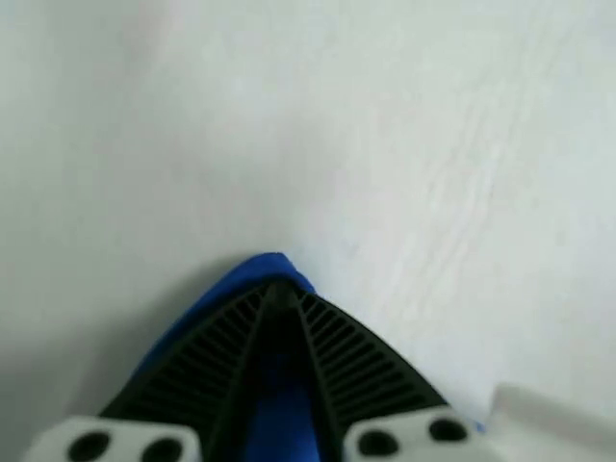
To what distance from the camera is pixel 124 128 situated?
130 millimetres

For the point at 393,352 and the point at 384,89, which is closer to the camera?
the point at 393,352

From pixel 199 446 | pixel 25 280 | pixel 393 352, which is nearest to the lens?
pixel 199 446

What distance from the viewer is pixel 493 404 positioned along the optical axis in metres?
0.131

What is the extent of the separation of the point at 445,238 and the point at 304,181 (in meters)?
0.047

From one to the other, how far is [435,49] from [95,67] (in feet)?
0.346

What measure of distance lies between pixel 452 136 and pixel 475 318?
0.187 ft

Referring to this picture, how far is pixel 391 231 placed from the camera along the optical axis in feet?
0.438

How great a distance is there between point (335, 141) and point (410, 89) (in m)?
0.030

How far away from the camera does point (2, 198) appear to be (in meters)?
0.125

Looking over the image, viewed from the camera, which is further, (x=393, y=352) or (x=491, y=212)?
(x=491, y=212)

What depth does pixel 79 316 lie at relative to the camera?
123 mm

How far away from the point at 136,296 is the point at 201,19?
8.6 cm

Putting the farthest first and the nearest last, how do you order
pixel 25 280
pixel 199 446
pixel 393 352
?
pixel 25 280 → pixel 393 352 → pixel 199 446

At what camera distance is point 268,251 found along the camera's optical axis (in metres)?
0.130

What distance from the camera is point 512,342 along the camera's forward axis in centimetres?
13.3

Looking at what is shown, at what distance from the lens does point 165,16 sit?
0.440ft

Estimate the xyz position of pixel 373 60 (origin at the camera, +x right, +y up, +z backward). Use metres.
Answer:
(0.021, 0.054, -0.138)

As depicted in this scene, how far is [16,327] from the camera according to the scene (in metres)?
0.122

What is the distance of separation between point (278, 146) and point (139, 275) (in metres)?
0.056

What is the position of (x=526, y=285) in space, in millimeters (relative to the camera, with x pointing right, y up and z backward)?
(67, -17, -135)

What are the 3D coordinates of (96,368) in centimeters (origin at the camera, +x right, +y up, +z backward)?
(-5.9, -3.8, -12.3)
